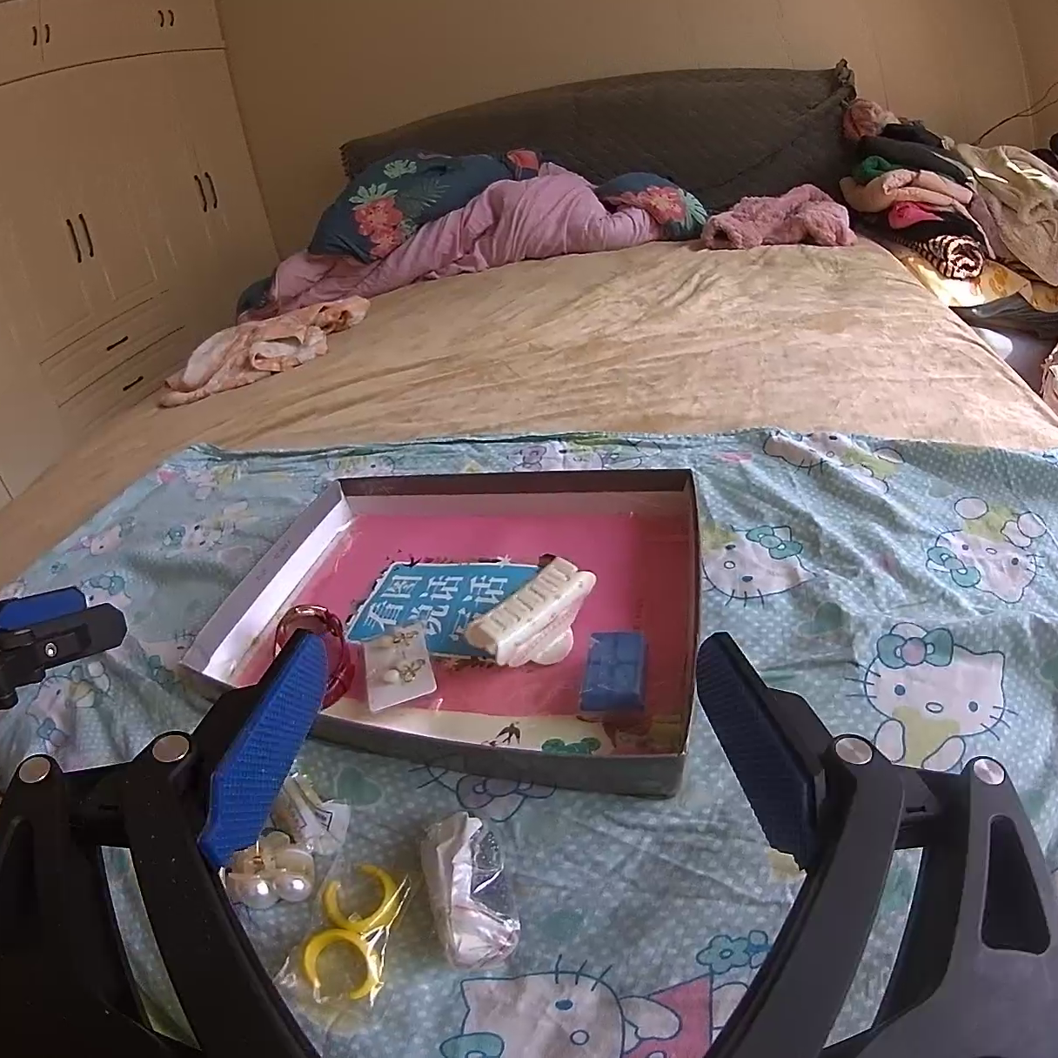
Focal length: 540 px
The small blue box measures 0.028 m across.
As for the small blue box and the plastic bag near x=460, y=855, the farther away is the small blue box.
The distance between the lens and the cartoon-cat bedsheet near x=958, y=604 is 0.237 m.
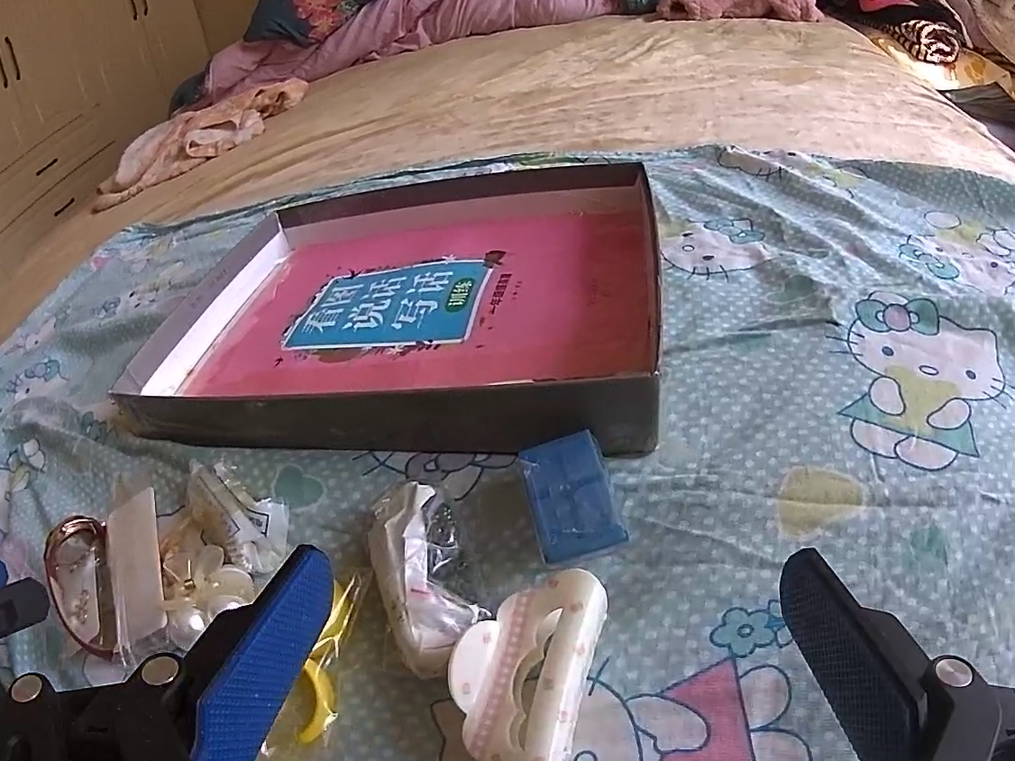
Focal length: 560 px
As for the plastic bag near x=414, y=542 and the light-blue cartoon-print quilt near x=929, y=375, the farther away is the light-blue cartoon-print quilt.
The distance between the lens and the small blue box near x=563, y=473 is 0.198 m.
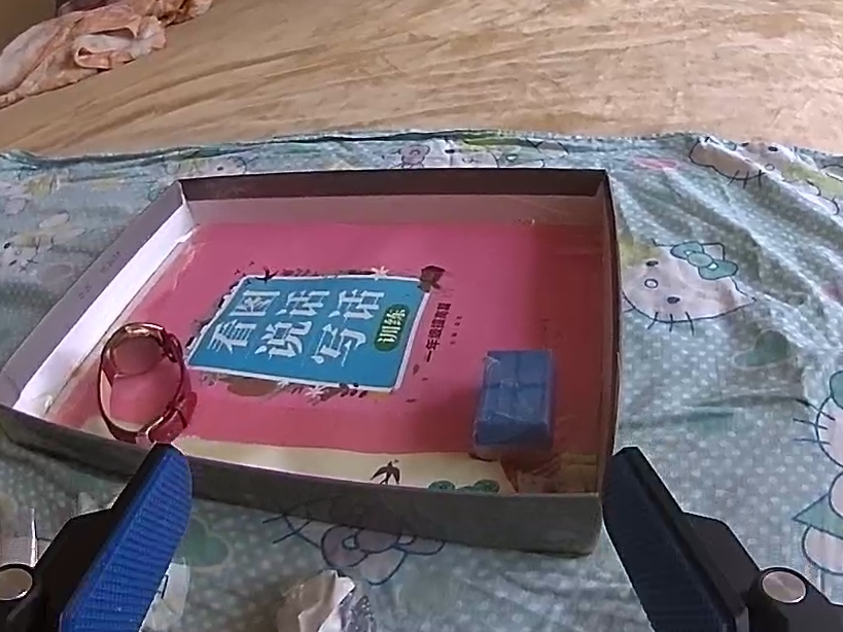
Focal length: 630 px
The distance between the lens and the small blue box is 0.254 m.
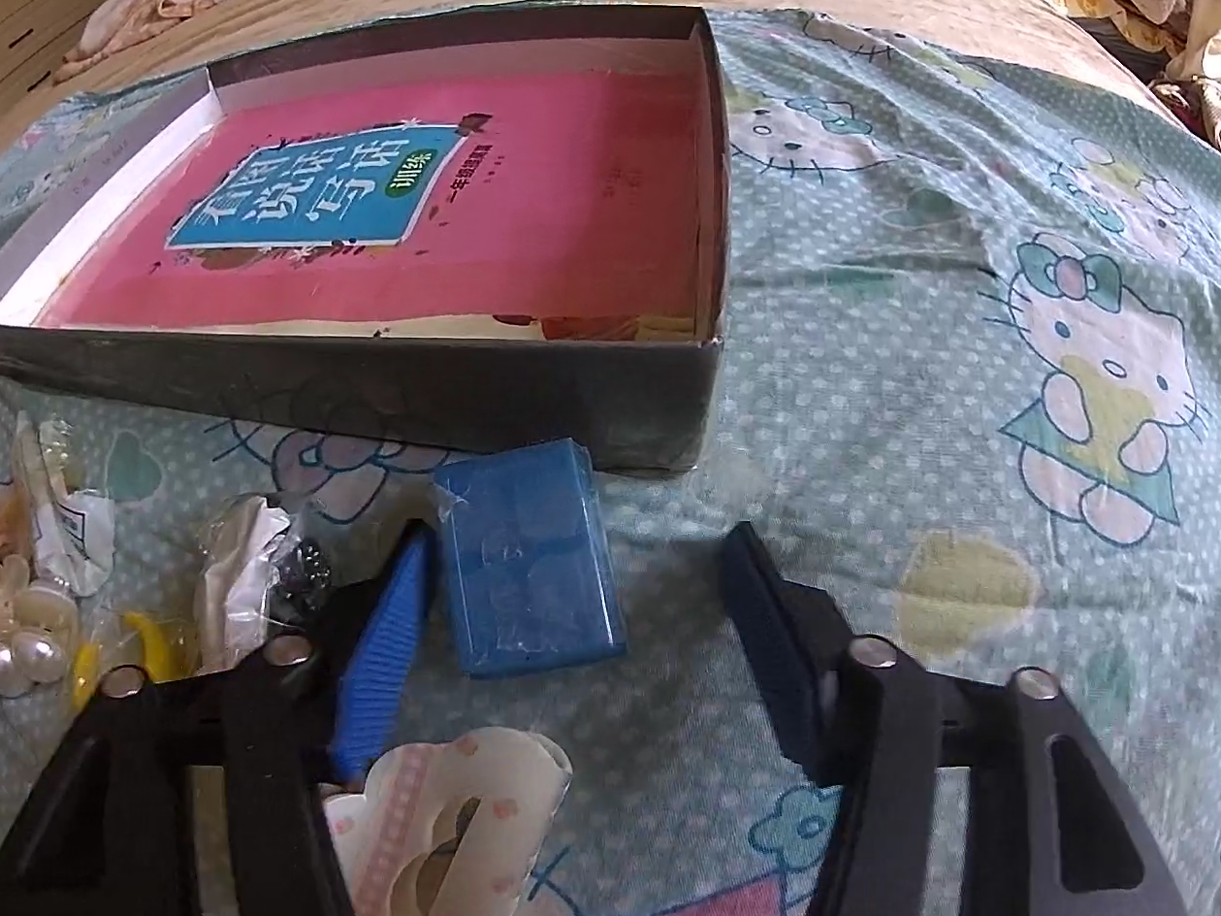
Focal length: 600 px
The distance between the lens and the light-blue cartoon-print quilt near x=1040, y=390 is 0.129 m.
